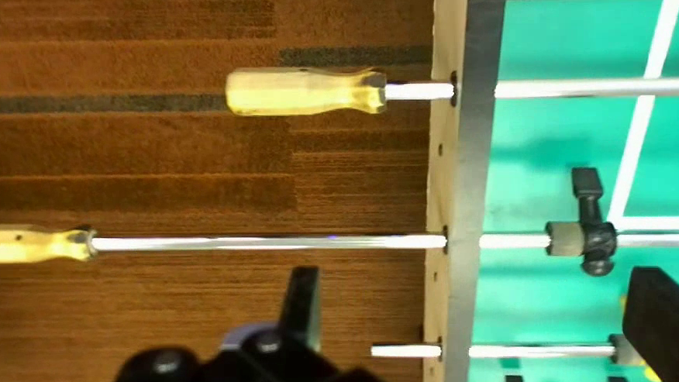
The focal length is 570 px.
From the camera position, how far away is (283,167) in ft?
4.801

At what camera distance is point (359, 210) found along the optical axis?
1520mm

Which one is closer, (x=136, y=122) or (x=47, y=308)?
(x=136, y=122)

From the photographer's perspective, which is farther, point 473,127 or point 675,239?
point 675,239

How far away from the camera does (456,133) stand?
0.448 m

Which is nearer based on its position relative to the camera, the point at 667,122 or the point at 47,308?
the point at 667,122

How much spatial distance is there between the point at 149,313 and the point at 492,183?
57.24 inches

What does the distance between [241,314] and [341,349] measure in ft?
1.121

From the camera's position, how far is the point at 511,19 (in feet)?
1.610

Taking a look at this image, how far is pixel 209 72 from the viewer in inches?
52.79

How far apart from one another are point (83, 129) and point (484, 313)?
113.8cm

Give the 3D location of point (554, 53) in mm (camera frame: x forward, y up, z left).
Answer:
(505, 122, -191)

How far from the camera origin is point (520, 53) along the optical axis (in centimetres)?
50.6

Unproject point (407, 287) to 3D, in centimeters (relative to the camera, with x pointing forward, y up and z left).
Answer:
(165.5, -28.6, -20.0)

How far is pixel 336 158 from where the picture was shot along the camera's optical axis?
4.728 feet

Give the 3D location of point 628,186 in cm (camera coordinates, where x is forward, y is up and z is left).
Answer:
(59.1, 0.5, -30.6)

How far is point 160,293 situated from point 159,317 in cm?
10.4

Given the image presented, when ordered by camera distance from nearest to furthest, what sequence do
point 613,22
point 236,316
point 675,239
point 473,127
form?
point 473,127, point 613,22, point 675,239, point 236,316

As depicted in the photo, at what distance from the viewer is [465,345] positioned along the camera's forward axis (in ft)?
1.869

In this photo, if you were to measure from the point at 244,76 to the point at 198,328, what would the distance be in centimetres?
149.6

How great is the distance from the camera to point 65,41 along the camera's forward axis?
132.2 centimetres

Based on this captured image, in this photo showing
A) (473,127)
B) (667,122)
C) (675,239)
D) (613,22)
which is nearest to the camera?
(473,127)

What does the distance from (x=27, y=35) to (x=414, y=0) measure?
860 millimetres
